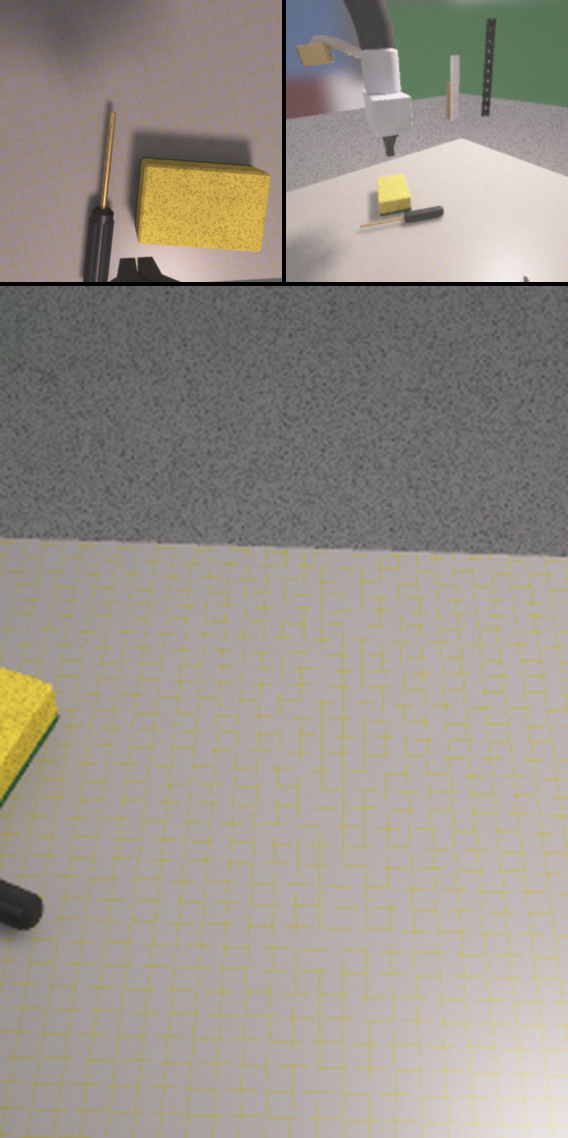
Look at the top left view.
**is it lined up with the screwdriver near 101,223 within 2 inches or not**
Yes.

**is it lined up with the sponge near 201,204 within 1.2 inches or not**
No.

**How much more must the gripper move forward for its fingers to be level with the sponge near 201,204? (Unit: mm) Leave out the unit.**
105

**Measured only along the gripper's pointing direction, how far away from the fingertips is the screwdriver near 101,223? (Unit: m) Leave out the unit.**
0.120

